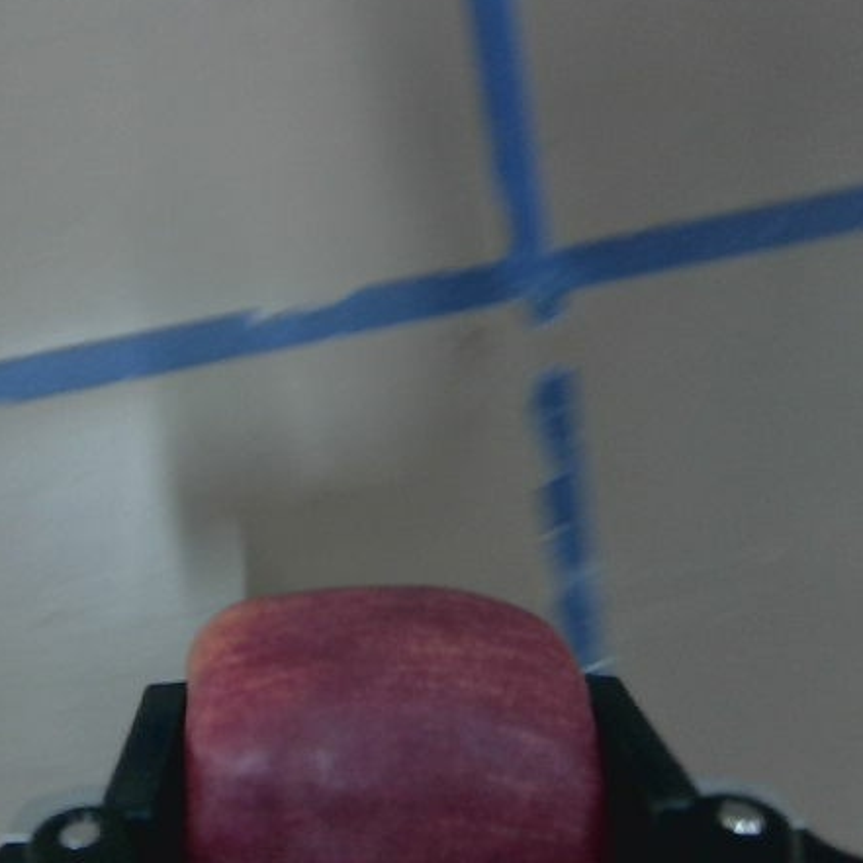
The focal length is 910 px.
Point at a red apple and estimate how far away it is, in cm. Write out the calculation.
Pixel: (370, 725)
Edge pixels: (186, 725), (593, 725)
Size in the image = 593 - 186 = 407 px
Physical size ≈ 6.1 cm
Depth = focal length × physical size / size in the image = 910 × 6.1 / 407 = 13.6 cm
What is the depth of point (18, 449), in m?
0.223
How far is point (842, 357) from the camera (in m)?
0.236
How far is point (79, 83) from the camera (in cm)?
21.9
